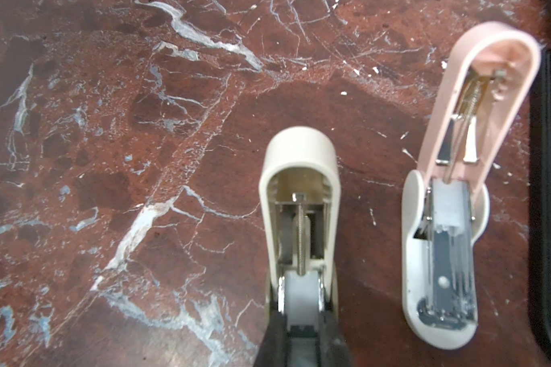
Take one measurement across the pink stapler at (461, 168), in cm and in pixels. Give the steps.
Physical span ~ 10.9 cm
Edges: (421, 337), (496, 22)
Span in pixels = sqrt((496 - 421)**2 + (337 - 22)**2) = 324 px
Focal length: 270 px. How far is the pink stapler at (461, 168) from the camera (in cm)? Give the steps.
Depth = focal length * physical span / span in pixels = 270 * 10.9 / 324 = 9.1 cm
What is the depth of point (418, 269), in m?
0.115
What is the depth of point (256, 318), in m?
0.122
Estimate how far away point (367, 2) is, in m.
0.192
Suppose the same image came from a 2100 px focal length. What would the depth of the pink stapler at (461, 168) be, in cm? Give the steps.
Depth = focal length * physical span / span in pixels = 2100 * 10.9 / 324 = 70.6 cm
